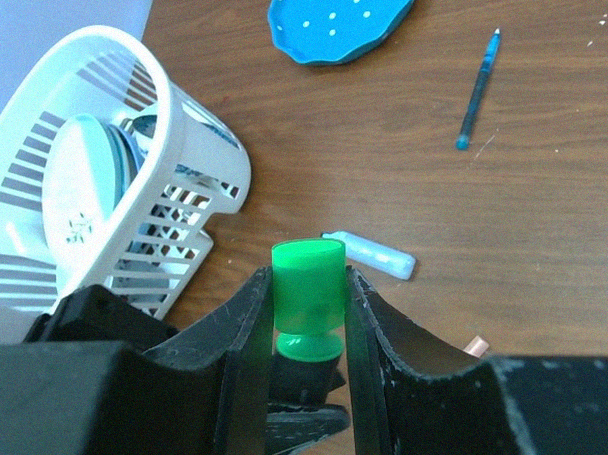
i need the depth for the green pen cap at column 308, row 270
13.5 cm.
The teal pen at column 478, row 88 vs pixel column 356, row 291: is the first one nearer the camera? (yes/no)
No.
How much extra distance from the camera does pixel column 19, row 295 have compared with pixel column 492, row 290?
23.2 cm.
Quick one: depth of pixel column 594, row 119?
32.3 cm.
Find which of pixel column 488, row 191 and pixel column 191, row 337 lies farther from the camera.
Pixel column 488, row 191.
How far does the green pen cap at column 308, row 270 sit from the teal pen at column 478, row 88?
31.9 cm.
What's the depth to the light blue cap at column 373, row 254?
38.4 cm.
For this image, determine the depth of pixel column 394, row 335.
8.5 cm.
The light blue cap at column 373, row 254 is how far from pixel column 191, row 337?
31.2 cm.
